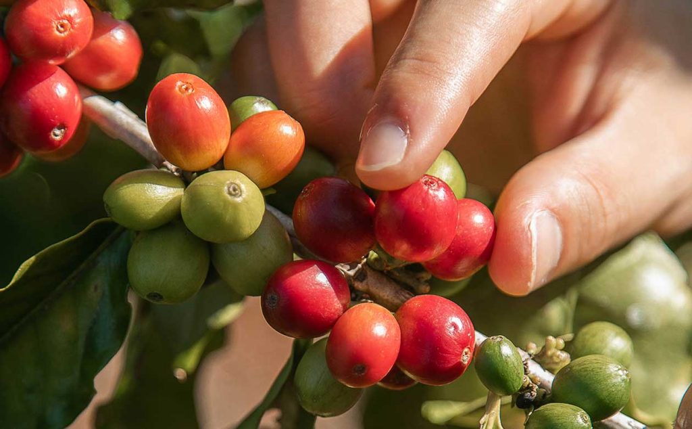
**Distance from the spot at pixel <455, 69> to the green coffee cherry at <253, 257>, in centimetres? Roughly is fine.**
5

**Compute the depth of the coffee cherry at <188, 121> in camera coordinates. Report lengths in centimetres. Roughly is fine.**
16

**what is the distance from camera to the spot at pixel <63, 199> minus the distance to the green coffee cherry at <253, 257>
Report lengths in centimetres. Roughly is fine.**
5

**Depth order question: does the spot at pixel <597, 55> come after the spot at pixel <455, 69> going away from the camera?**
Yes.

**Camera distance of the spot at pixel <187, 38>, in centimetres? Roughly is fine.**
23

